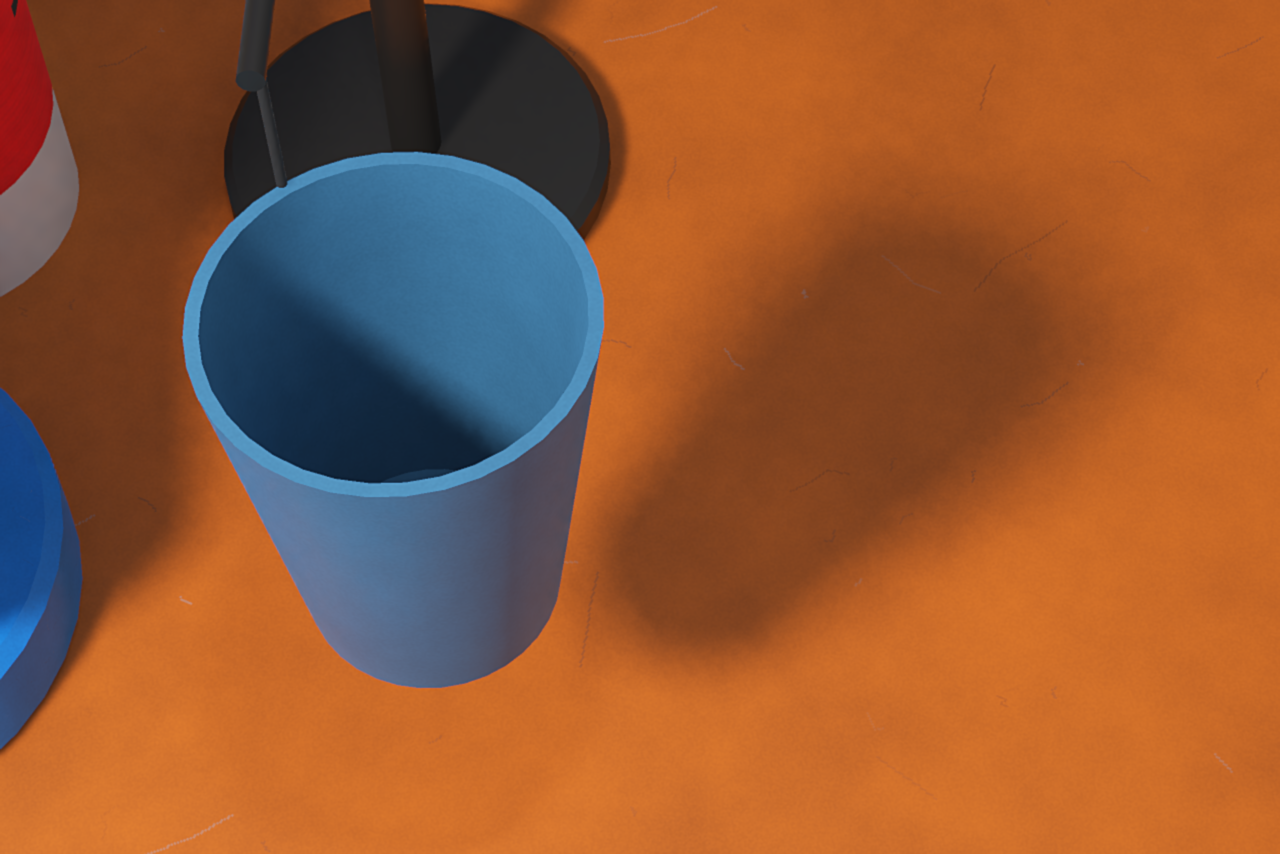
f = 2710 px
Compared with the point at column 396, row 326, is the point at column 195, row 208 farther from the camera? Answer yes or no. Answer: Yes.
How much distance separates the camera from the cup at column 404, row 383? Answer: 59.8 cm.
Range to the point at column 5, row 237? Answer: 79.0 cm.
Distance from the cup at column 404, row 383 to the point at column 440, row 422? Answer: 1.6 cm.
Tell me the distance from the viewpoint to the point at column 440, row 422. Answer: 60.9 cm.
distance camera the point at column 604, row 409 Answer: 78.1 cm.
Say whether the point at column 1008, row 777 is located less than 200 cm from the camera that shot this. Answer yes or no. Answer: Yes.
